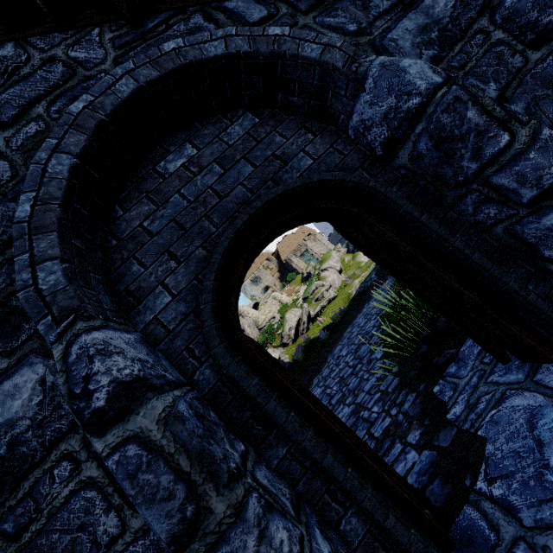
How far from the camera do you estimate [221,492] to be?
4.61 ft

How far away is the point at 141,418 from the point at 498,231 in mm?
3157

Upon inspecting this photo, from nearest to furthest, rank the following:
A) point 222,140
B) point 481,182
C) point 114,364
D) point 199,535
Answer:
point 199,535, point 114,364, point 481,182, point 222,140

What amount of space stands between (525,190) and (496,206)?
0.83 feet

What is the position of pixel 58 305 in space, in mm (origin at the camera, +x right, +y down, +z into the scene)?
(-1412, 187, 1790)

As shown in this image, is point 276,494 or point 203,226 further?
point 203,226

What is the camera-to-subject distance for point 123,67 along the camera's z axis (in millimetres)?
2316

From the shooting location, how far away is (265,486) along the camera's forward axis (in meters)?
1.68

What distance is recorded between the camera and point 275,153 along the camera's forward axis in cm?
282

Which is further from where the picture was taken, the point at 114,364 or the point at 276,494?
the point at 276,494

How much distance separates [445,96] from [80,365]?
10.2 ft

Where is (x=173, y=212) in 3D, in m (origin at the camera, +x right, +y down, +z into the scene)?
(-0.97, -0.60, 2.61)

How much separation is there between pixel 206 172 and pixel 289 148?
88 centimetres

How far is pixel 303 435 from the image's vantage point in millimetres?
2006

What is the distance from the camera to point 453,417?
2980mm

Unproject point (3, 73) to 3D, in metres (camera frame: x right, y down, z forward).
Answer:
(-2.35, -1.75, 2.38)

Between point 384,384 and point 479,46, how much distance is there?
482 centimetres

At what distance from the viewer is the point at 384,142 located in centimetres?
265

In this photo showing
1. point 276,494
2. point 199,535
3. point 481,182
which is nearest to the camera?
point 199,535

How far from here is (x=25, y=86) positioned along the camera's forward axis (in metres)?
2.34

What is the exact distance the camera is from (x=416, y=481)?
8.95 feet

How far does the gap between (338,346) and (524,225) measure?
8962 mm

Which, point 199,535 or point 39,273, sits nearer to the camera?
point 199,535
